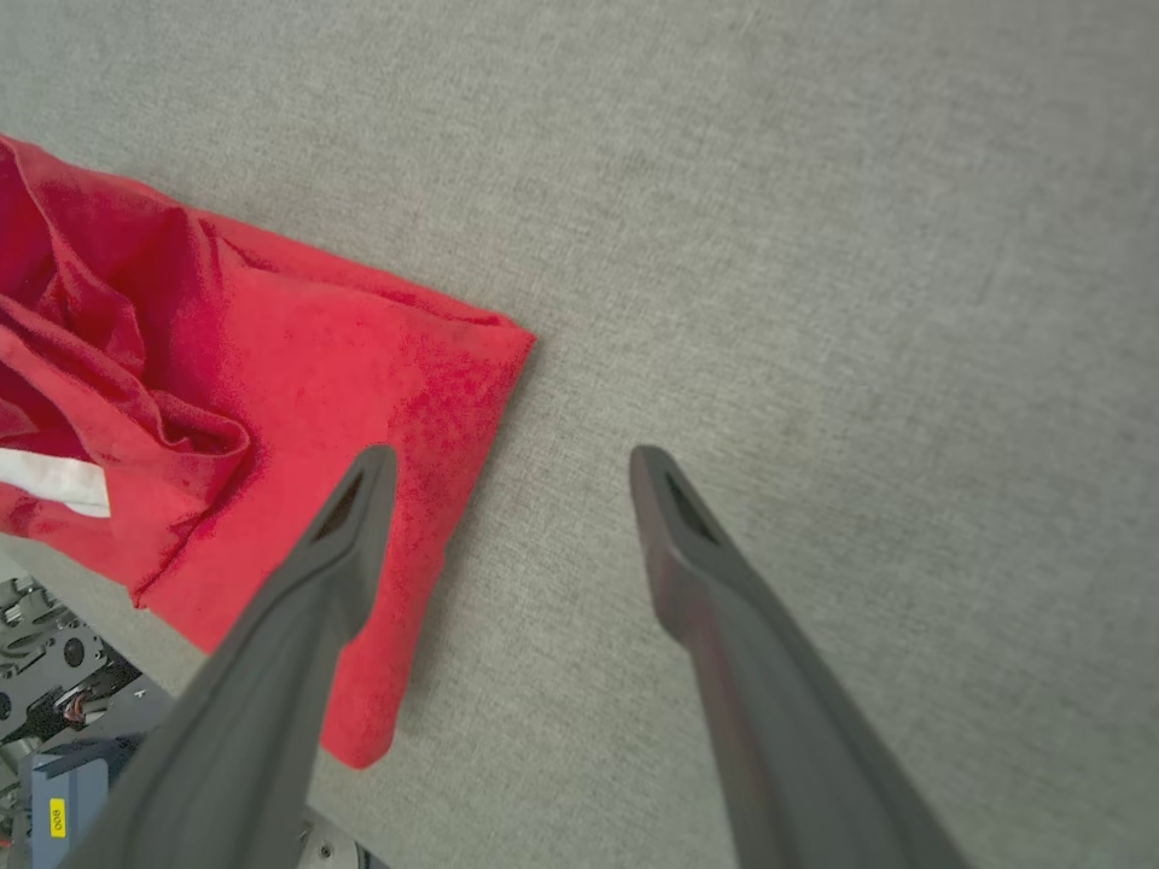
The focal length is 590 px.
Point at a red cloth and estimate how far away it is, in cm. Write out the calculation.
Position in the image: (192, 354)
Endpoints: (128, 587), (259, 229)
Span in the image = √((259 - 128)² + (587 - 229)²) = 381 px
Physical span ≈ 14.2 cm
Distance = focal length · physical span / span in the image = 590 · 14.2 / 381 = 22.0 cm
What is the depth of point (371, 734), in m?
0.18
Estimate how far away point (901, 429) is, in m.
0.16
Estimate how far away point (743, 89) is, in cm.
18.4
